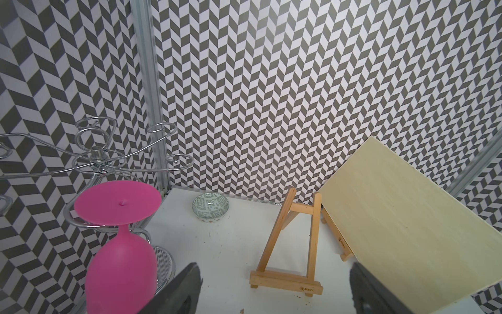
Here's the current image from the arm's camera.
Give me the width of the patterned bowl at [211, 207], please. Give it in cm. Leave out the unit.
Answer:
12.3
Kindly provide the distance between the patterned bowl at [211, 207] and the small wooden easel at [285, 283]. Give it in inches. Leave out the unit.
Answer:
13.4
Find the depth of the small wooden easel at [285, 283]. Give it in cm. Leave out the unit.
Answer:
44.8
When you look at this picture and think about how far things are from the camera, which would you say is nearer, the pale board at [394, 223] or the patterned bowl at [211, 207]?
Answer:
pale board
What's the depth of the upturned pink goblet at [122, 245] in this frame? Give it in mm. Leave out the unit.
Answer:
238
